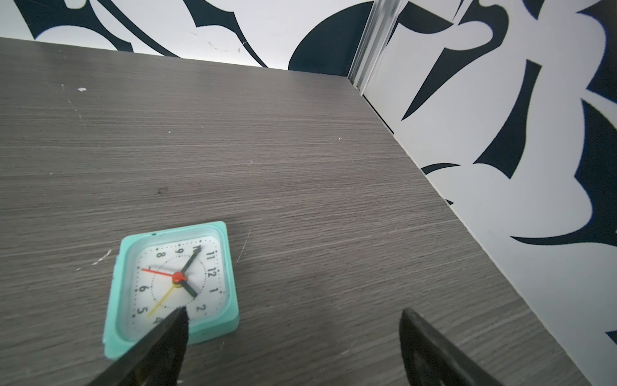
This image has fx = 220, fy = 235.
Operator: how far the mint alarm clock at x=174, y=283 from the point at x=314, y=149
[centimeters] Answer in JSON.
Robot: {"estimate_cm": 20.1}
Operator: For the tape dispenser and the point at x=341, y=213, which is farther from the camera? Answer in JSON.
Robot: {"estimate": null}
